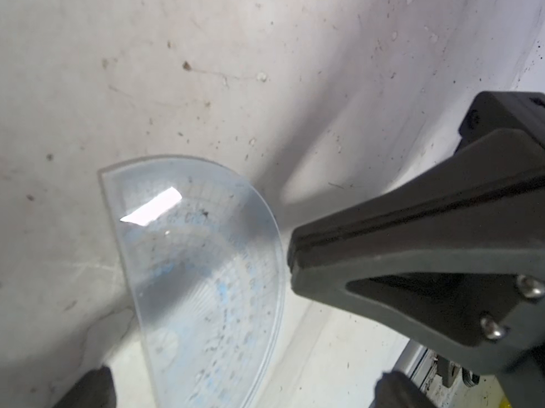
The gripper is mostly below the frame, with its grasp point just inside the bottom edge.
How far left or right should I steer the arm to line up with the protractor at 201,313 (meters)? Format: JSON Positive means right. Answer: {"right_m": -0.015}
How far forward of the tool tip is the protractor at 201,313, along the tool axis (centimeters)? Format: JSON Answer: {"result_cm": 2.5}
